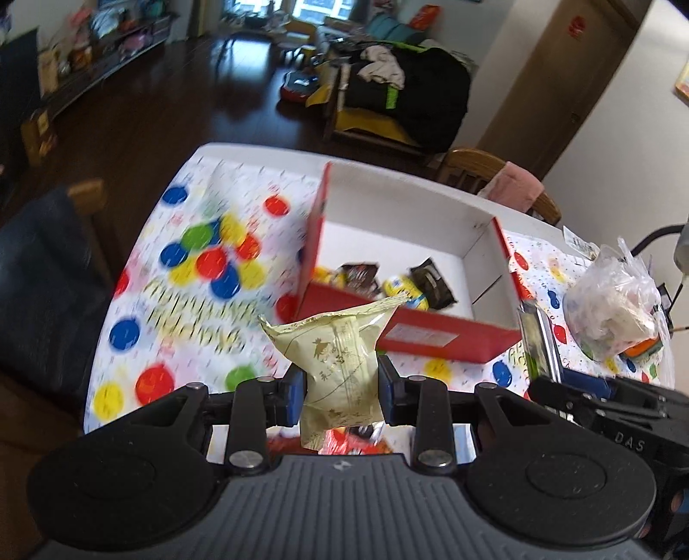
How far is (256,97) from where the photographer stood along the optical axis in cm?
226.2

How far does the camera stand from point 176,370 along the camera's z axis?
0.303m

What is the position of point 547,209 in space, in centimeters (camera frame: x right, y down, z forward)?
(66.6, -25.1, 86.5)

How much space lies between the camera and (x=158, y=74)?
7.255 ft

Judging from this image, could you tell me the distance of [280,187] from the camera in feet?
1.689

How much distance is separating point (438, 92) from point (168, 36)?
11.559 ft

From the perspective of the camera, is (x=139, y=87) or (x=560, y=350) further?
(x=139, y=87)

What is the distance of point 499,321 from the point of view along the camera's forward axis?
0.409 meters

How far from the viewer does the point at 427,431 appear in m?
0.072

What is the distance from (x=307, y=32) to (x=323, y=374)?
462.9 cm

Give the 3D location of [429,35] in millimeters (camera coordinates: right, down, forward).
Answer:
(816, -2334, 2232)

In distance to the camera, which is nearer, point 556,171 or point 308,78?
point 556,171

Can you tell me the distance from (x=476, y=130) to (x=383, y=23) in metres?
2.165

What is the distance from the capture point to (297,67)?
9.705 ft

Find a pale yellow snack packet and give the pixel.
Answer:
(336,362)

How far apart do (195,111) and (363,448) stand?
7.986ft

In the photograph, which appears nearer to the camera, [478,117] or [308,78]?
[478,117]

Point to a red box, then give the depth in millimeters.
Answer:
[413,336], 355 millimeters

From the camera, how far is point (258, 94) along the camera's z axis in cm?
229.5
